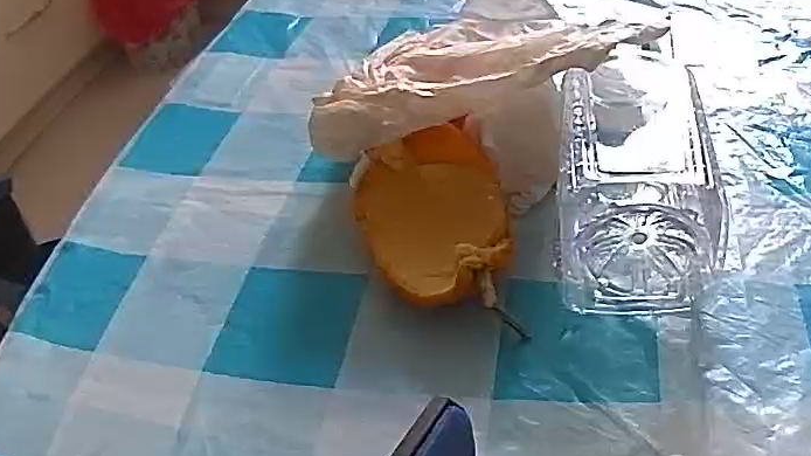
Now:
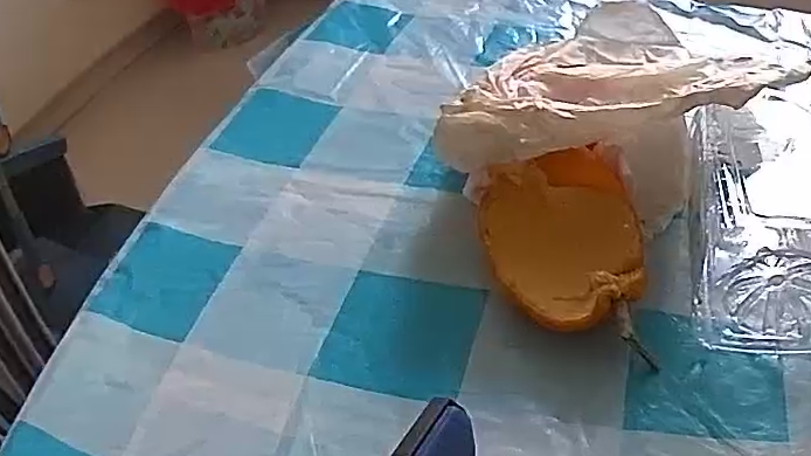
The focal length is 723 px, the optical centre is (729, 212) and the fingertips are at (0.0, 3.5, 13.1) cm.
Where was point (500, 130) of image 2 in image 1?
[364, 115]
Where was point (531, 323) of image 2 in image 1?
[403, 301]
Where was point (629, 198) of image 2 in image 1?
[494, 170]
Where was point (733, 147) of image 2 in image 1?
[599, 111]
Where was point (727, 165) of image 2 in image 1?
[582, 127]
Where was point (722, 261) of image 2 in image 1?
[581, 223]
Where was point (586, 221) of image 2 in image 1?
[457, 197]
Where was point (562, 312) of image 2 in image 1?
[430, 288]
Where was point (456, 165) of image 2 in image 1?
[337, 156]
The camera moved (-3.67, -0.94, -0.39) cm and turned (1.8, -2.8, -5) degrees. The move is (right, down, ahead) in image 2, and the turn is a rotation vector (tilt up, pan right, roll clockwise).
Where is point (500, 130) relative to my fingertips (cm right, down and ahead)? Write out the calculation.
Match in image 1: (364, 115)
Lens distortion: too large to triangulate
Estimated depth ≈ 25.6 cm
Right of the camera ≈ -8.4 cm
Down from the camera ≈ -3.0 cm
Offset = (right, down, depth) - fingertips = (-8.4, -3.0, 25.6) - (0.0, 3.5, 13.1) = (-8.4, -6.5, 12.5) cm
Between the fingers? no
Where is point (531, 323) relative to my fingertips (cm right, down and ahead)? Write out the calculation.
Match in image 1: (403, 301)
Lens distortion: too large to triangulate
Estimated depth ≈ 25.5 cm
Right of the camera ≈ -7.3 cm
Down from the camera ≈ 4.1 cm
Offset = (right, down, depth) - fingertips = (-7.3, 4.1, 25.5) - (0.0, 3.5, 13.1) = (-7.3, 0.6, 12.4) cm
Between the fingers? no
